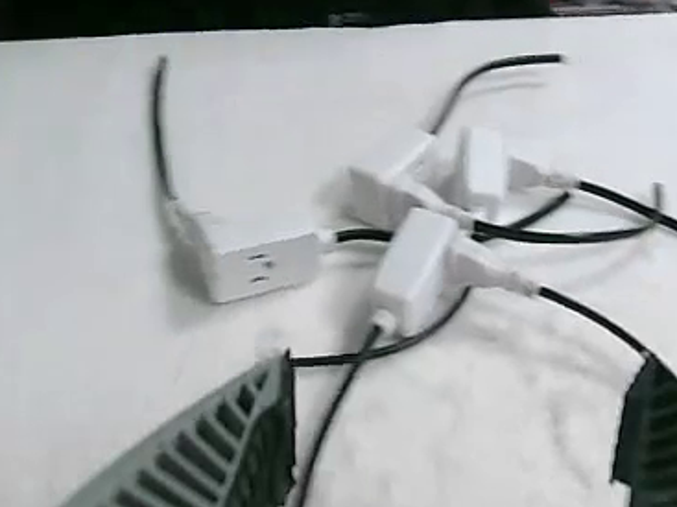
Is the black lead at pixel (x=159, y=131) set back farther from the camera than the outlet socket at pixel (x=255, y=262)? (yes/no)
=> Yes
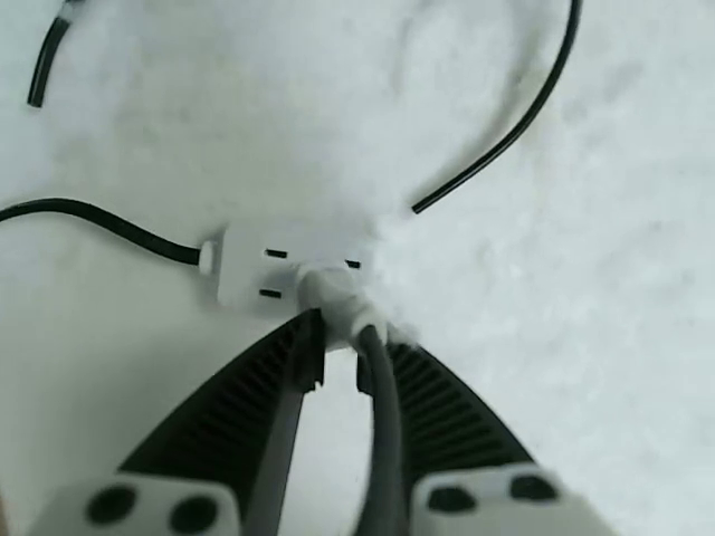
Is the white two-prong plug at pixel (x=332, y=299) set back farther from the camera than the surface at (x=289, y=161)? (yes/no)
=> No
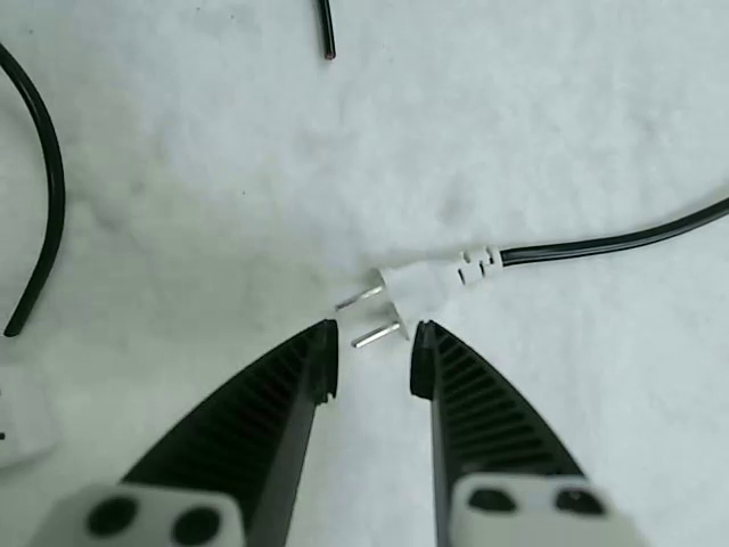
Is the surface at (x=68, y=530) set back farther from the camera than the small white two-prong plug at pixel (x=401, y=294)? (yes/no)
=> No
